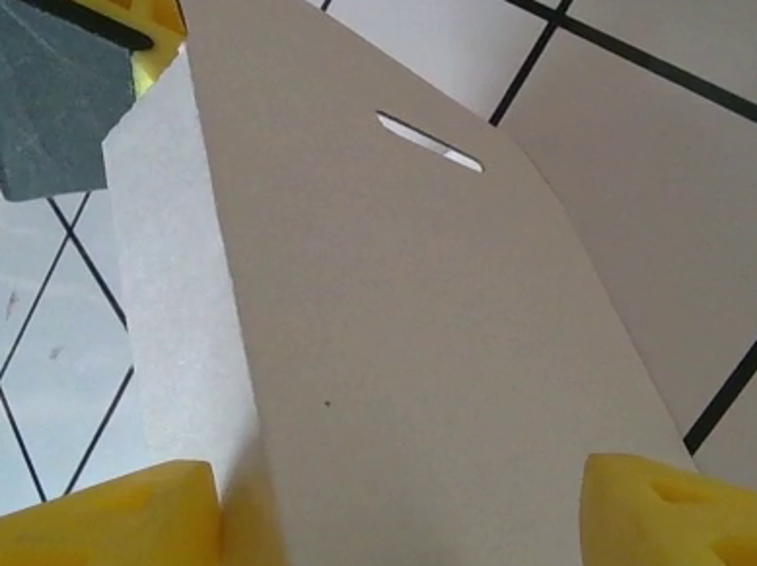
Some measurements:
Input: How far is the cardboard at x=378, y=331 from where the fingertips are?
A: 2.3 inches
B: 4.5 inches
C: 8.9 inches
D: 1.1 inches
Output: D
